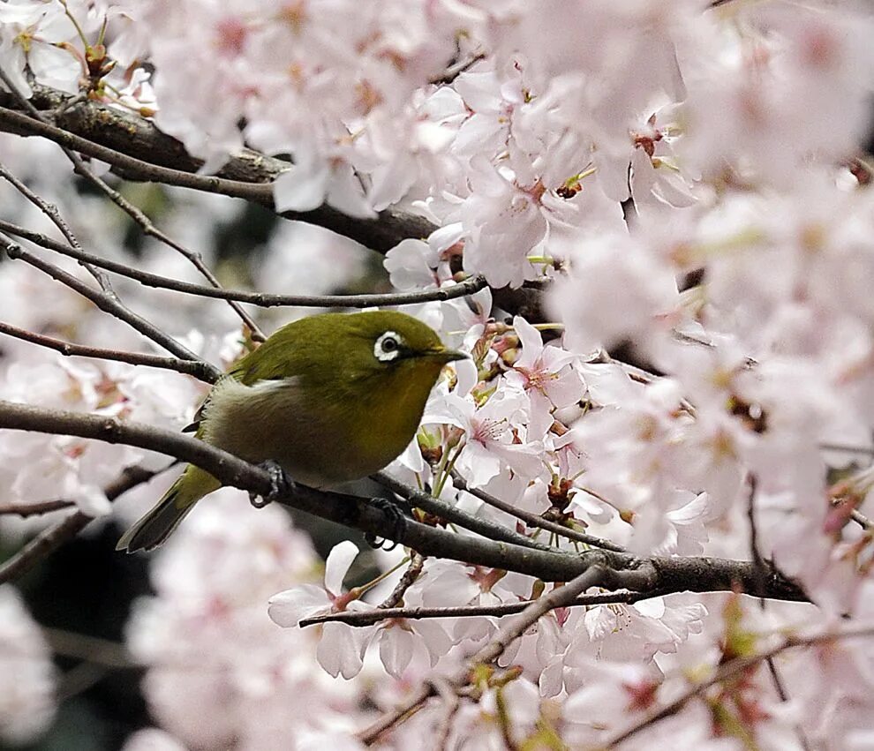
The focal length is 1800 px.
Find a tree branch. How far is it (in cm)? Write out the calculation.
Location: (459, 610)
Edges: (300, 623), (660, 594)
Apparent span = √((660 - 300)² + (623 - 594)²) = 361 px
Actual span ≈ 8.8 cm
Depth = focal length · actual span / apparent span = 1800 · 8.8 / 361 = 43.9 cm
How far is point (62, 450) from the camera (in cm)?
60.6
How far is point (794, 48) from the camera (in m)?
0.325
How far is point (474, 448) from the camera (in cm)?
48.5
